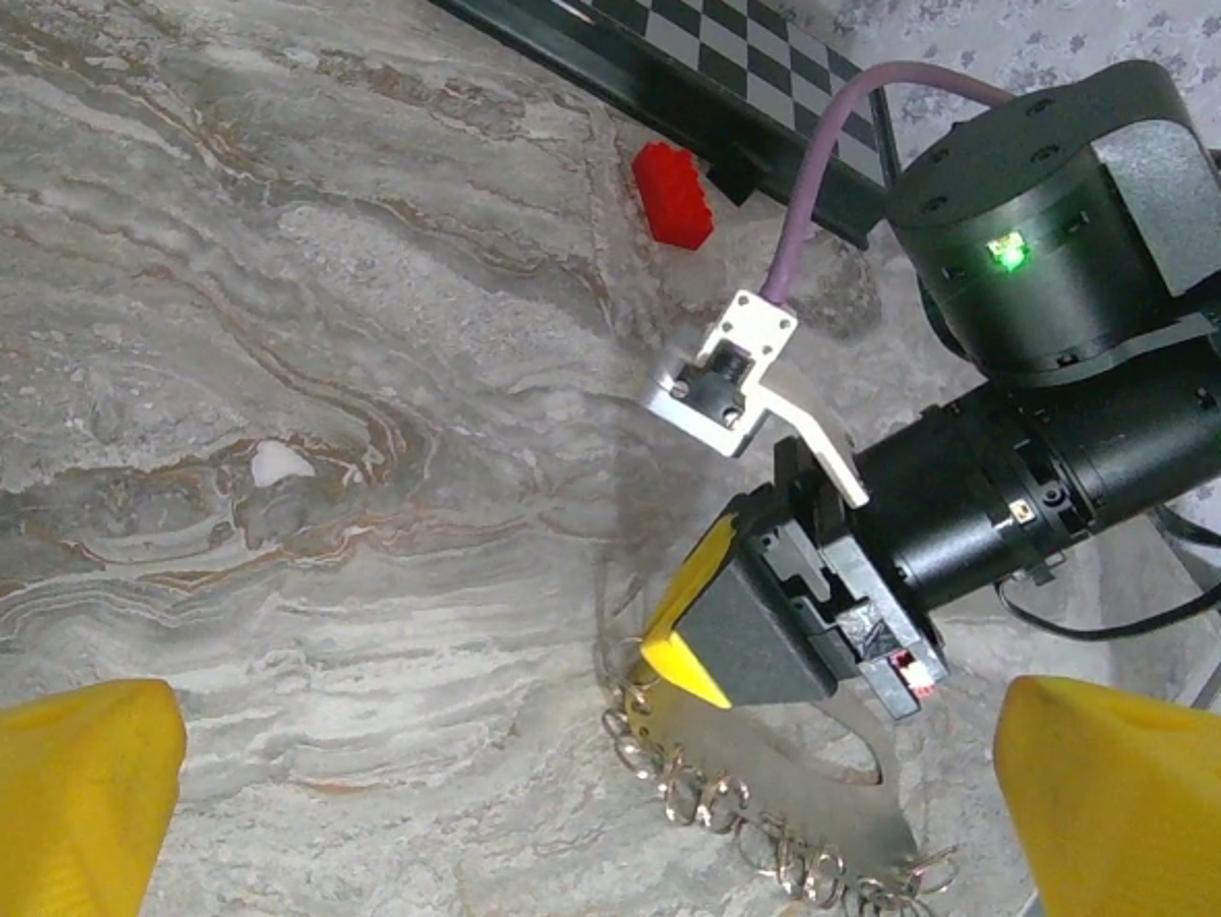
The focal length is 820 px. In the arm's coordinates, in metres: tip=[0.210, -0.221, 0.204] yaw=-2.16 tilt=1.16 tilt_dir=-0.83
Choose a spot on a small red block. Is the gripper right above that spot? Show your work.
Small red block: at (677, 208)
Going straight down, the gripper lands at: (265, 904)
Error right in the image ≈ 0.144 m
Error up in the image ≈ 0.356 m
Image right, in the arm's axes = (cos(yaw), sin(yaw)) = (cos(-2.16), sin(-2.16)) = (-0.556, -0.831)
Image up, in the arm's axes = (-sin(yaw), cos(yaw)) = (0.831, -0.556)
Move = error right * image right + error up * image up = 0.144 * (-0.556, -0.831) + 0.356 * (0.831, -0.556) = (0.216, -0.318) m
Goal = tip + move = (0.210, -0.221) + (0.216, -0.318) = (0.426, -0.539) m
Length of the move = sqrt(0.216^2 + (-0.318)^2) = 0.384 m
Lined up (within 0.02 m)? 0.384 >= 0.02, so no
